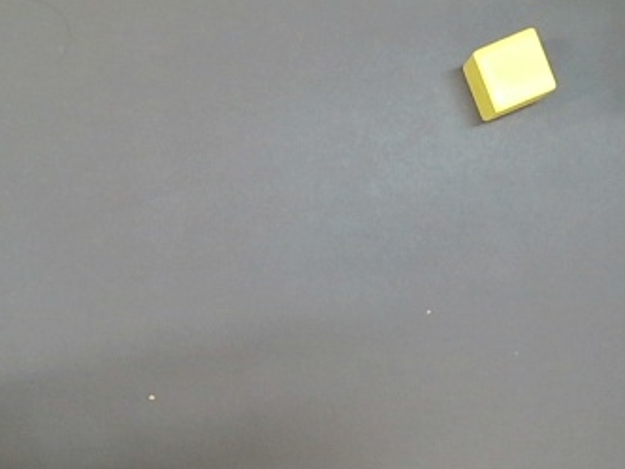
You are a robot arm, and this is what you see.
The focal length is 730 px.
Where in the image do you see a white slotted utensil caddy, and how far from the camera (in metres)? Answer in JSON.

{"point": null, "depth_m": null}

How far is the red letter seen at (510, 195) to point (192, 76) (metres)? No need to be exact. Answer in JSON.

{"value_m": null}

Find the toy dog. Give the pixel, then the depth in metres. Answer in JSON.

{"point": null, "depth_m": null}

Give the pixel coordinates of the yellow block. Answer in JSON.

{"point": [511, 72]}

Distance between point (219, 285) and point (179, 213) please
Answer in metres. No need to be exact. Answer in JSON.

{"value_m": 0.07}

